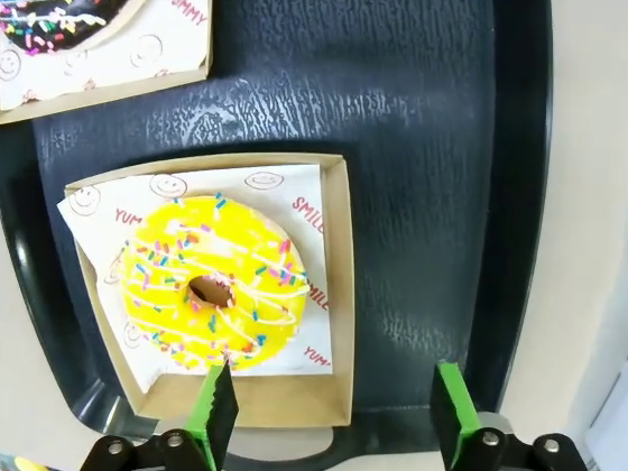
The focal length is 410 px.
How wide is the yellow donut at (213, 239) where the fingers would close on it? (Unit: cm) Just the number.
8.7

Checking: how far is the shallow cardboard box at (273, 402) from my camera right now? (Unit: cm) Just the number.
22.2

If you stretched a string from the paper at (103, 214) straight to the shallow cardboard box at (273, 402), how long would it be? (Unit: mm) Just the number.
136

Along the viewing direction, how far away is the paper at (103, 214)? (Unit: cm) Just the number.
16.7

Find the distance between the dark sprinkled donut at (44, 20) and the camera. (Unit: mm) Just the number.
124

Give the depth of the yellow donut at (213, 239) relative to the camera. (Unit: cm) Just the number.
17.1

